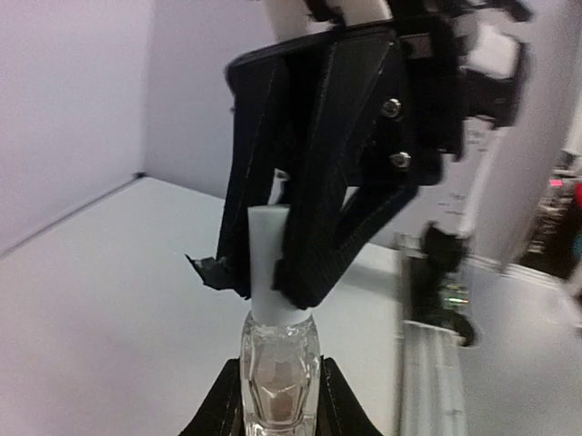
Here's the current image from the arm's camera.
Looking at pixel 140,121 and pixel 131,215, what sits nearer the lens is pixel 131,215.
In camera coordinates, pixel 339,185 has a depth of 3 inches.
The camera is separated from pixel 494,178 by 24 inches.
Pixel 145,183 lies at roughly 32 inches from the camera.
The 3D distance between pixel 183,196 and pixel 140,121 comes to 10 inches.
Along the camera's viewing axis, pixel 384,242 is 28 inches out.
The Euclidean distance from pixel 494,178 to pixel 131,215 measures 34 inches.
